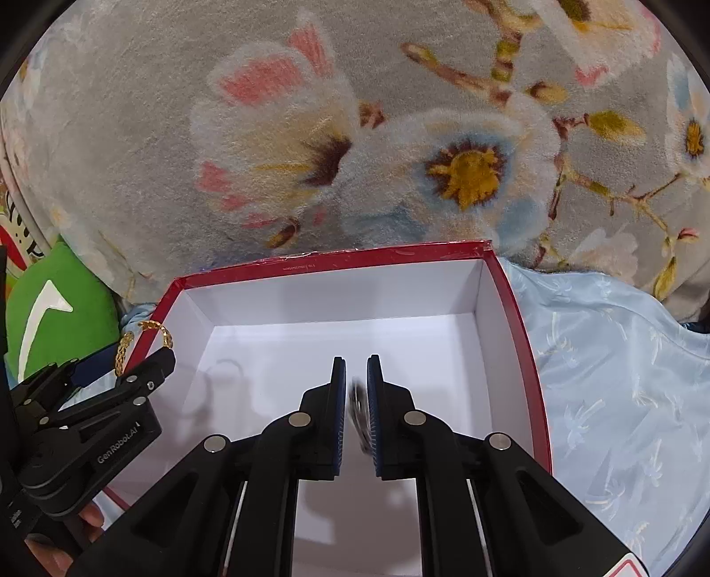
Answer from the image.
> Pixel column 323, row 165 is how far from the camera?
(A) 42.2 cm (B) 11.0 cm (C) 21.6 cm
C
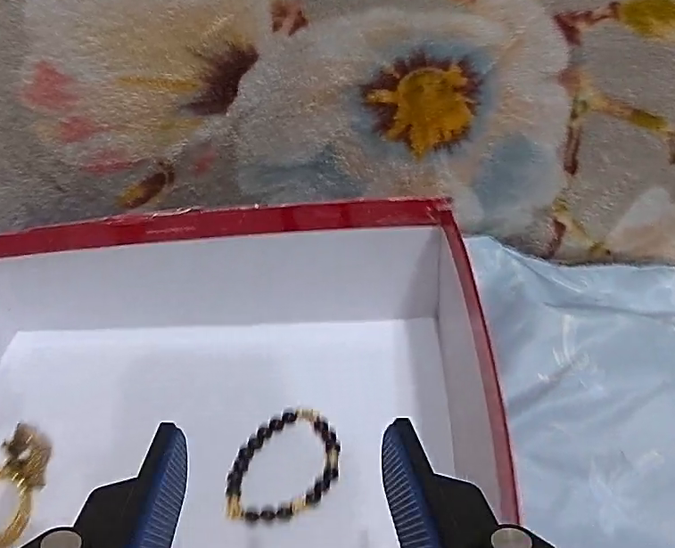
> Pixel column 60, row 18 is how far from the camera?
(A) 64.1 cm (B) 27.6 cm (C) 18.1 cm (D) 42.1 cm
B
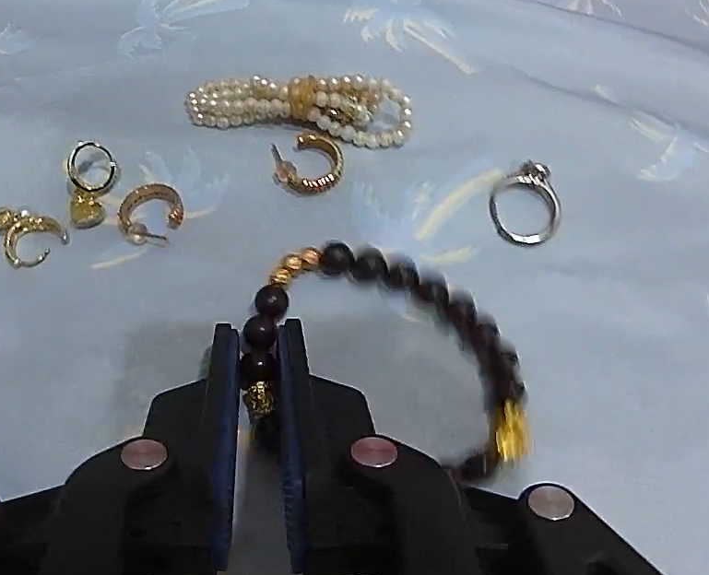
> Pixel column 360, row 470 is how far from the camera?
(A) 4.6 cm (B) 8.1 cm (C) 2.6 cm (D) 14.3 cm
B
